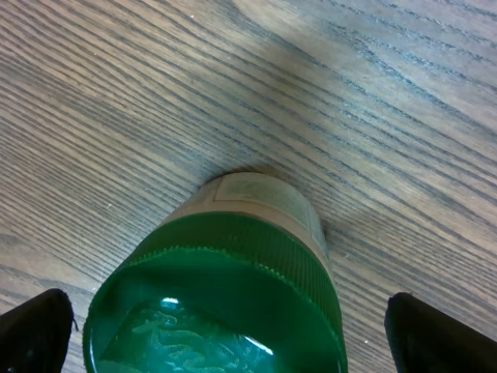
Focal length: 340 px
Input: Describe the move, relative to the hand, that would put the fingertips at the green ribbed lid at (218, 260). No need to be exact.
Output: Move 0 cm to the left, 3 cm up and 1 cm back.
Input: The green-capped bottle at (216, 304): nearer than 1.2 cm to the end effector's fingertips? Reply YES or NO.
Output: NO
